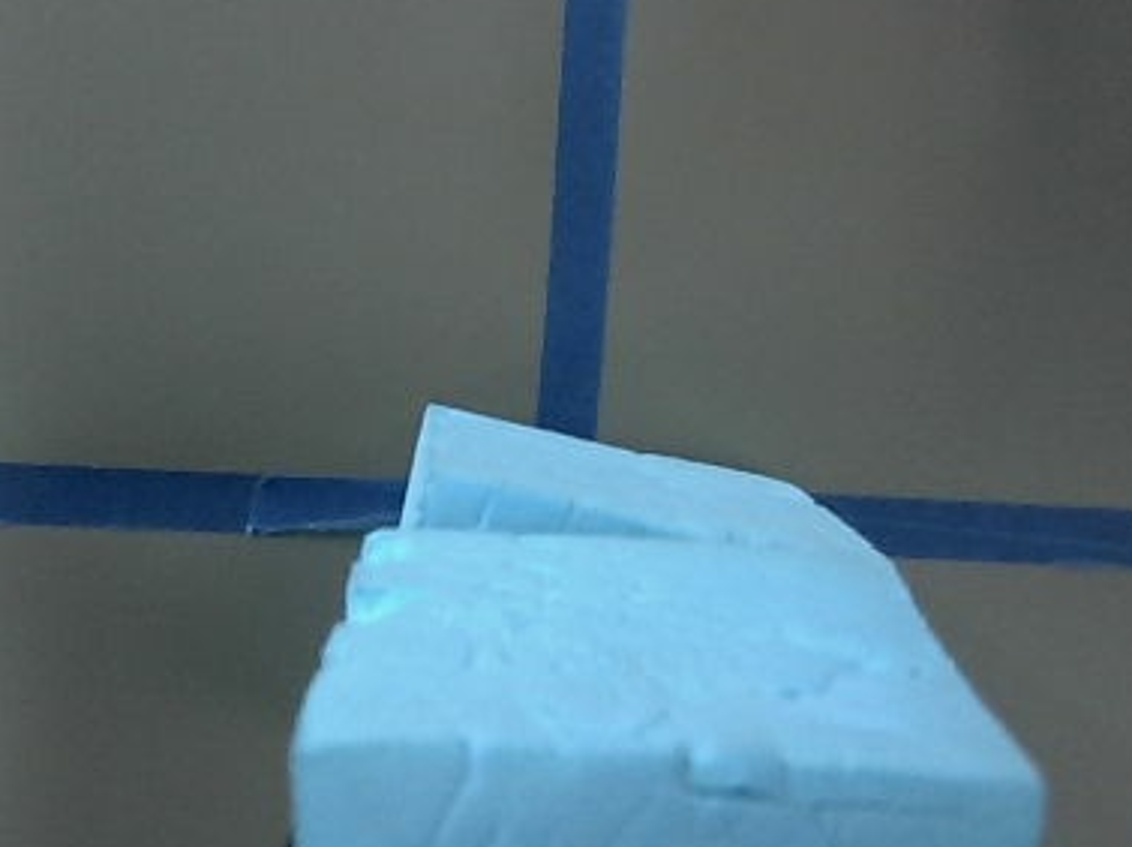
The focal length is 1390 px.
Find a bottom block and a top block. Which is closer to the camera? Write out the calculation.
Bottom block: pixel (590, 485), depth ≈ 20.6 cm
Top block: pixel (668, 797), depth ≈ 12.3 cm
Depths: 12.3 < 20.6
Closer: top block
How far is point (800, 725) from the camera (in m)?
0.129
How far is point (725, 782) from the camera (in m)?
0.123
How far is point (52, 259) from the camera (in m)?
0.224
